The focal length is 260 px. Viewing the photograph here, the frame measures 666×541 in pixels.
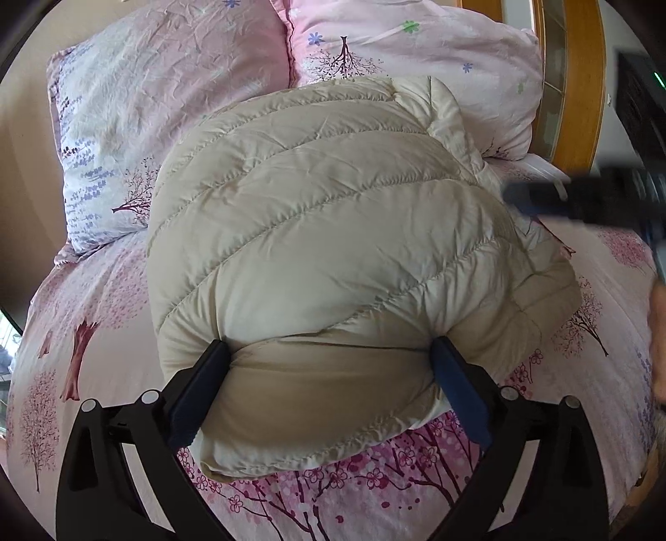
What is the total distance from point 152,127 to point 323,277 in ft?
1.01

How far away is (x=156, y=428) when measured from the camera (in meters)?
0.05

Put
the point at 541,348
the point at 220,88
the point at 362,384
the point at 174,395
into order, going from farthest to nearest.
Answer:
the point at 220,88, the point at 541,348, the point at 362,384, the point at 174,395

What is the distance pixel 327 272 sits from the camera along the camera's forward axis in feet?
0.32

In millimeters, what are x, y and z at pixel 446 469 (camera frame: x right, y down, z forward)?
(60, 105, 95)

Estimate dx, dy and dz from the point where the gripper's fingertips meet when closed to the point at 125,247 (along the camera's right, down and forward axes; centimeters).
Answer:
(-27.8, -6.5, 13.3)

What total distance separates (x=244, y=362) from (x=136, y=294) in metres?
0.20

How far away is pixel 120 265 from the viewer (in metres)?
0.24

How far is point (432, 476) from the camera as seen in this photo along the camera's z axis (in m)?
0.09

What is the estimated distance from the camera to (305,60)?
0.872 feet

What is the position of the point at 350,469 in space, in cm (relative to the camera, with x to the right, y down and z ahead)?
(1.0, 10.1, 10.2)

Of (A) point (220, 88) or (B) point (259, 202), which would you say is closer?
(B) point (259, 202)

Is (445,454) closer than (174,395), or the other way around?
(174,395)

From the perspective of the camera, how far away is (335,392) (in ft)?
0.28

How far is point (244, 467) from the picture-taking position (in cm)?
7.4

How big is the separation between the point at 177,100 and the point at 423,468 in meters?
0.41

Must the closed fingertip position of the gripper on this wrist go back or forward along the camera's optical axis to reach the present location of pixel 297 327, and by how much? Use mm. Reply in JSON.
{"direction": "back", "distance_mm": 36}

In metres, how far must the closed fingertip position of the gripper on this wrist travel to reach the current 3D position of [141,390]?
0.15

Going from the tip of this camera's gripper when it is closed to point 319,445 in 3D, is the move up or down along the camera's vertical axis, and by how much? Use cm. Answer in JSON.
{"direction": "down", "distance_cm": 3.0}

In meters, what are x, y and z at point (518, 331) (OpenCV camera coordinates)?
(0.097, 0.032, 0.105)

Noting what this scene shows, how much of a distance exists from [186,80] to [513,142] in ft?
1.89

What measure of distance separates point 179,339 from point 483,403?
0.12 m

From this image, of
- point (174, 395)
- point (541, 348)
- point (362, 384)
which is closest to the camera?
point (174, 395)

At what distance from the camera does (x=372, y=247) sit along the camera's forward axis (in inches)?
3.92

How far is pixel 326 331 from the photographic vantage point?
0.311ft

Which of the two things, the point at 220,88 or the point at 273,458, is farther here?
the point at 220,88
